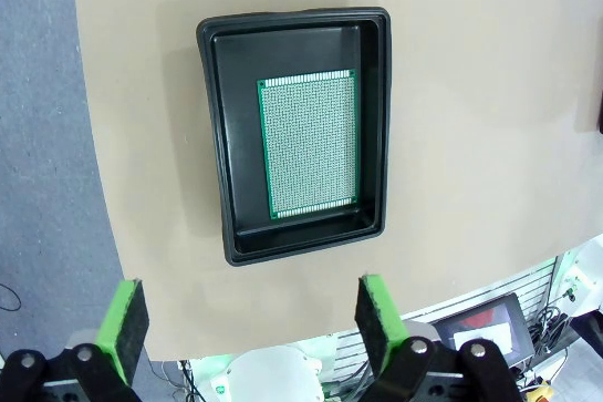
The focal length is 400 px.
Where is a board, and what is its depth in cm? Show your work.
Location: (309, 145)
Opposite edges: (264, 149), (357, 139)
Apparent size = √((357 − 264)² + (149 − 139)²) = 94 px
Physical size ≈ 8.0 cm
Depth = focal length × physical size / apparent size = 400 × 8.0 / 94 = 34.0 cm
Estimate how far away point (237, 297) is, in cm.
36.8
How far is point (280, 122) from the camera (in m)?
0.309
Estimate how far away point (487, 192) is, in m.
0.386
